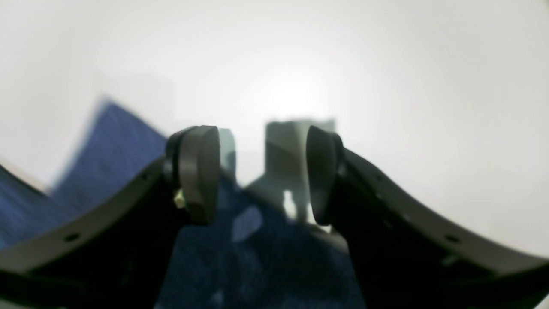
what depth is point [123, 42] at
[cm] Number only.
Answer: 14.7
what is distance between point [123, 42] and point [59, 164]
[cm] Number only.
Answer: 9.3
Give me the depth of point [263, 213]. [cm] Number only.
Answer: 14.2
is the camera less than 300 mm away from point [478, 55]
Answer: yep
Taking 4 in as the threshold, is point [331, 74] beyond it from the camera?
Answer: yep
